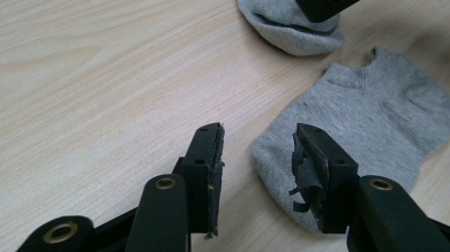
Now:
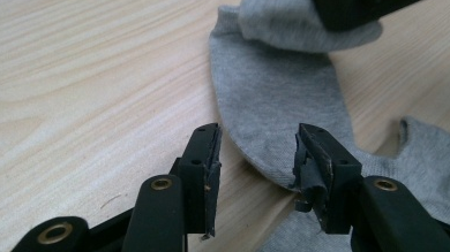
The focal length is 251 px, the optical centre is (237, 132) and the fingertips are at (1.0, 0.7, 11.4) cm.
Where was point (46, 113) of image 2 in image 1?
[102, 44]
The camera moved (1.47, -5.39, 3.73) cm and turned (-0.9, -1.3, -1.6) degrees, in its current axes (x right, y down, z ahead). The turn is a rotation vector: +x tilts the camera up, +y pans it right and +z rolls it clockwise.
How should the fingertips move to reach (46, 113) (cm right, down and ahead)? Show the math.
Match in image 1: (102, 44)
Lens distortion: small
With the camera's turn undone = (102, 44) rotated by (0.9, 1.3, 1.6) degrees = (111, 37)
Parallax in y = 37 - 113 = -76 px
Pixels from centre = 37 - 132 = -95 px
Depth = (focal length × move down - pixels from centre × move ahead) / parallax = (251 × (-5.39) - (-95) × 3.73) / (-76) = (-1352.89 - (-354.35)) / (-76) = -998.54 / (-76) = 13.1 cm
Right of the camera = (x - centre x) × depth / focal length = (46 - 237) × 13.1 / 251 = -10.0 cm
Down from the camera = (y - centre y) × depth / focal length = (113 - 132) × 13.1 / 251 = -1.0 cm
Offset = (right, down, depth) - fingertips = (-10.0, -1.0, 13.1) - (1.0, 0.7, 11.4) = (-11.0, -1.7, 1.7) cm
Between the fingers? no
